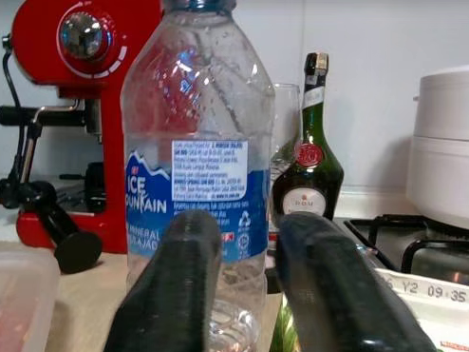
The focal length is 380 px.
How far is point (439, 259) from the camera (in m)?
0.386
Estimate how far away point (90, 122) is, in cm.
46.4
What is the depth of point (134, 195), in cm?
14.2
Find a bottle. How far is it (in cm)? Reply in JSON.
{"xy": [197, 97], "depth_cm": 13.3}
